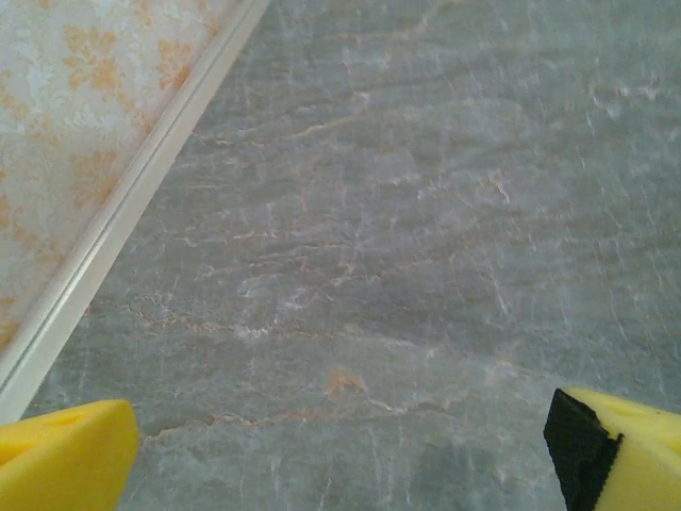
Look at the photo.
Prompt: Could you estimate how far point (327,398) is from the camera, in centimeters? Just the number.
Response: 20.5

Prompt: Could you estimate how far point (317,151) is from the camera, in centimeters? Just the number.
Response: 28.1

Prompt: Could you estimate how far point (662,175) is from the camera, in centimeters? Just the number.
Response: 22.2

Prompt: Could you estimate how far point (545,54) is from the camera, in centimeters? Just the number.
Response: 27.9

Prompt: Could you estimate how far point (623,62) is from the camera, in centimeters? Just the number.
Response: 26.3

